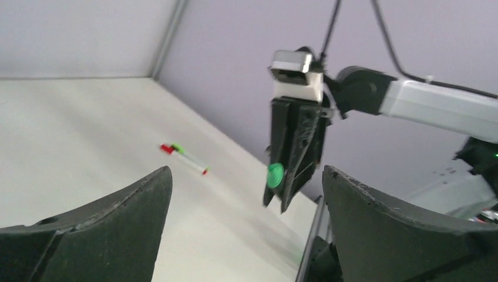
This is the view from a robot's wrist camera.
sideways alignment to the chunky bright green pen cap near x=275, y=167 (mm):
30 to the right
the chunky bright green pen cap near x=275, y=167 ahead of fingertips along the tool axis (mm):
74
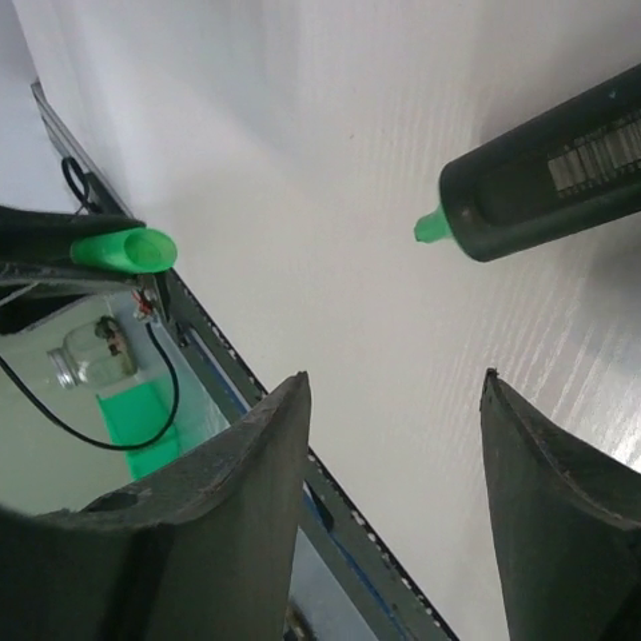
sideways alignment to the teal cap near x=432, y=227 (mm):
9 to the right
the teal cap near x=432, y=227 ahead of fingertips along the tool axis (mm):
35
